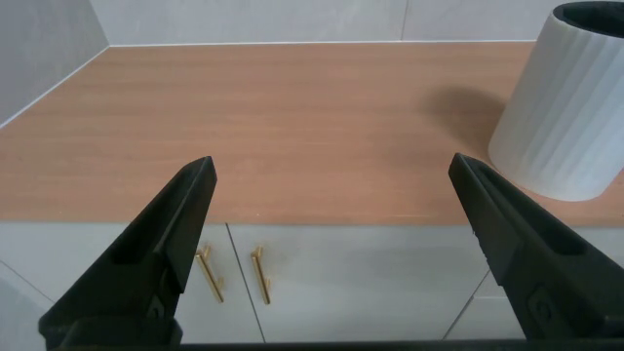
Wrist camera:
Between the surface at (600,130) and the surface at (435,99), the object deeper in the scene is the surface at (435,99).
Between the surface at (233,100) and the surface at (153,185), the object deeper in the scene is the surface at (233,100).
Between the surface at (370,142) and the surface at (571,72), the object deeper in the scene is the surface at (370,142).
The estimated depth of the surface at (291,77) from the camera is 25.8 inches.
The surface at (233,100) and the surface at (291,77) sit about 5.5 inches from each other.
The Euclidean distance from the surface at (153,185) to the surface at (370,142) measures 12.4 inches.
